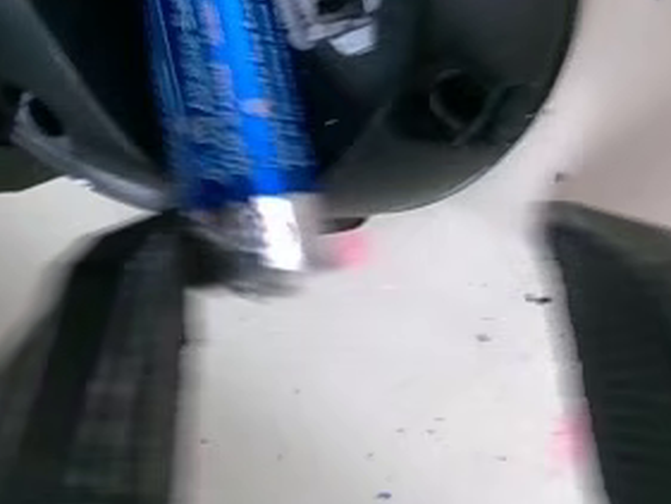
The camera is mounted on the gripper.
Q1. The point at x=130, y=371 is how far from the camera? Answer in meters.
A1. 0.072 m

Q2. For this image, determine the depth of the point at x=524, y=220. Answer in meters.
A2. 0.111 m

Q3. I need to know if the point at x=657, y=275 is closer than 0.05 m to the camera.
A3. no

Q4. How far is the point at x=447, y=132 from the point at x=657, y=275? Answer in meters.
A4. 0.025 m

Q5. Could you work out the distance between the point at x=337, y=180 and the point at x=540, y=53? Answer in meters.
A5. 0.024 m

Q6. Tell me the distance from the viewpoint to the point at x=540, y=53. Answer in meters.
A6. 0.092 m

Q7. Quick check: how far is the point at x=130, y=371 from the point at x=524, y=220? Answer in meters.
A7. 0.056 m

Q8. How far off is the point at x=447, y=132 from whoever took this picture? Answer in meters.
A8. 0.092 m

